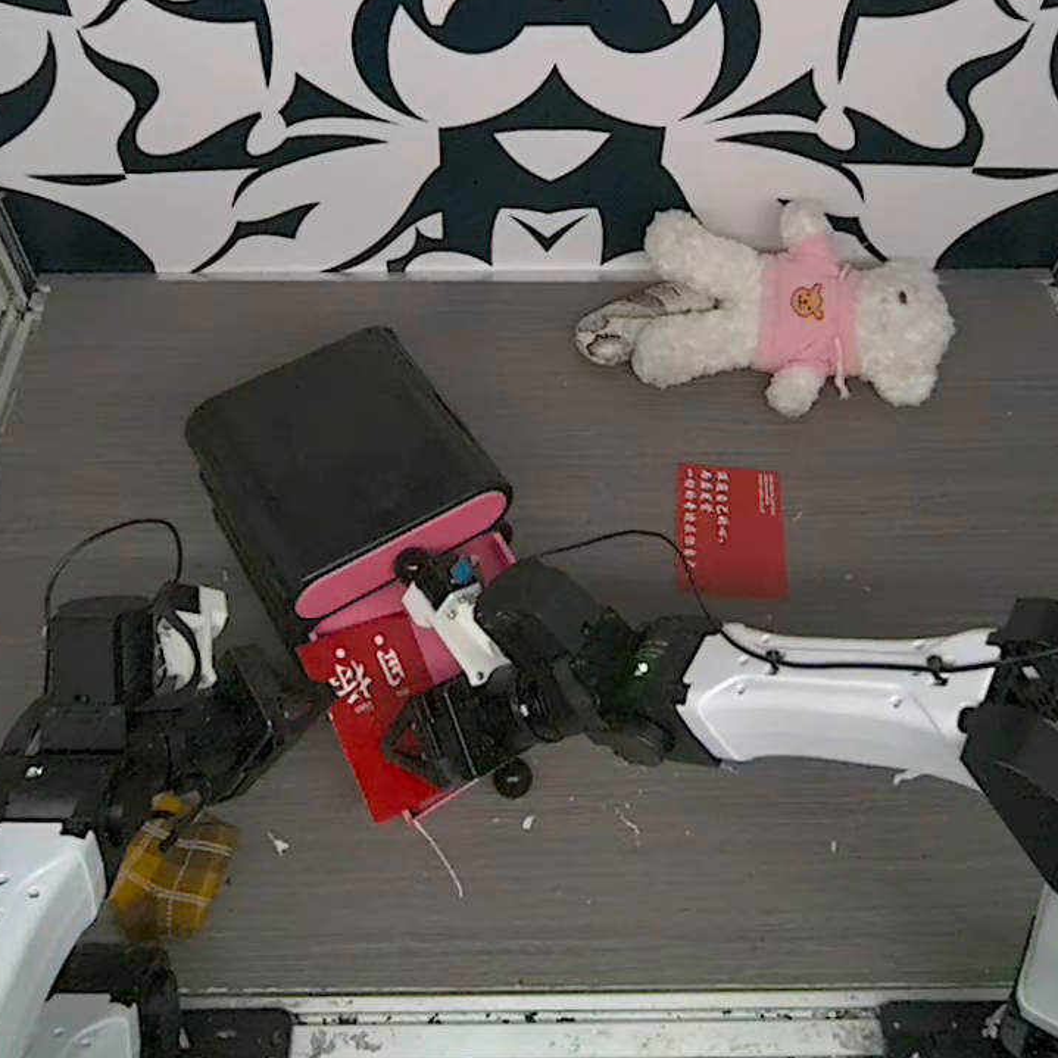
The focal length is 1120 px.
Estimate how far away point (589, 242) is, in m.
1.239
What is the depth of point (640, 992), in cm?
78.4
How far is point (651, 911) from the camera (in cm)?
83.0
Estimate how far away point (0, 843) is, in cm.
56.2
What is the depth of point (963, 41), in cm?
104.6
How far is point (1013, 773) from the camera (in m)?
0.463
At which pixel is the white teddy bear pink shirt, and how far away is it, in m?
(817, 312), 1.093 m
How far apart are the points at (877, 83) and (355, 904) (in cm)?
87.4
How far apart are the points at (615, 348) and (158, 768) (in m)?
0.618
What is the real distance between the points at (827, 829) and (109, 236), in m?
0.928
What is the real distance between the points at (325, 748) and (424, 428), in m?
0.252
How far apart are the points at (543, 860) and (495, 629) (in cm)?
26.8
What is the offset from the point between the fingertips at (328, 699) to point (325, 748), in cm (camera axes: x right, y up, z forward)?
0.0, -3.1, -1.5
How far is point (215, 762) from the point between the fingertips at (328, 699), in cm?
12.2
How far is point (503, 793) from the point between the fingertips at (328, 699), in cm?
15.1
